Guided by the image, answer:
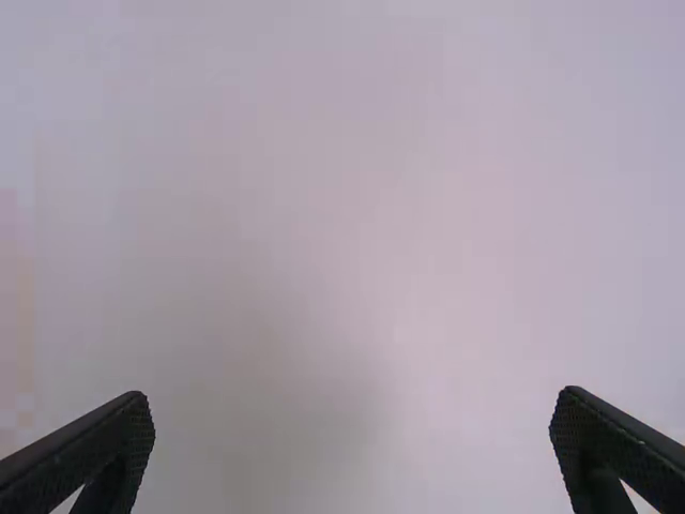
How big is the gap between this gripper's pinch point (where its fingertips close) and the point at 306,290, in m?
0.10

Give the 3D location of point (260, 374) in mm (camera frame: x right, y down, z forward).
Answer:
(-40, 49, 182)

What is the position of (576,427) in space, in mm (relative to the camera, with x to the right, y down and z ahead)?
(46, 34, 86)

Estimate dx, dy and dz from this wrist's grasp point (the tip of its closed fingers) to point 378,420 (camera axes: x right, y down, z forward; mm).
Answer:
(11, 37, 92)

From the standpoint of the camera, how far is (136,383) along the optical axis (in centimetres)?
17.3

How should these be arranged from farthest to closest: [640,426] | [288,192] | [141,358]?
[288,192] > [141,358] > [640,426]

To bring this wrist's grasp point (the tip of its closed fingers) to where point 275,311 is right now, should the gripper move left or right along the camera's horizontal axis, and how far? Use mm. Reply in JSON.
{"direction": "left", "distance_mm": 35}

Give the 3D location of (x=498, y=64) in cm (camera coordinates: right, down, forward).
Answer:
(8.3, -11.2, 23.6)

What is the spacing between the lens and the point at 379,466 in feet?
0.60

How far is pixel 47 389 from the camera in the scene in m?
0.17

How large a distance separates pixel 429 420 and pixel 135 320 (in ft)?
0.45

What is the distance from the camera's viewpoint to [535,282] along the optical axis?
8.44 inches

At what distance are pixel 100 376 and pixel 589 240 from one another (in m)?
0.25

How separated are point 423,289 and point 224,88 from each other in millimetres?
139

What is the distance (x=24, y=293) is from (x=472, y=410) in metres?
0.20

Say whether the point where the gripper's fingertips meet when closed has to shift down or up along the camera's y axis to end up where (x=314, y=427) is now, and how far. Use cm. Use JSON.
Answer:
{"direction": "down", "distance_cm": 3.8}

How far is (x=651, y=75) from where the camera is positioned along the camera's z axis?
0.25 meters

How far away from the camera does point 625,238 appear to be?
0.23 metres

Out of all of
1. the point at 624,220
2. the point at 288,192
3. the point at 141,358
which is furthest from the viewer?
the point at 624,220

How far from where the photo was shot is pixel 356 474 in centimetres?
18.1

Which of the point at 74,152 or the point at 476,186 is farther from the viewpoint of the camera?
the point at 476,186

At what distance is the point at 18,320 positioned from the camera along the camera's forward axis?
170 millimetres

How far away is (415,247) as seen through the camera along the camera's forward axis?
20.7cm

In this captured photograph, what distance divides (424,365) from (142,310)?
0.421ft

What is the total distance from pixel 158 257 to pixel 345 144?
0.339ft

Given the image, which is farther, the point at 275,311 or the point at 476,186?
the point at 476,186

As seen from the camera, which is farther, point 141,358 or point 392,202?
point 392,202
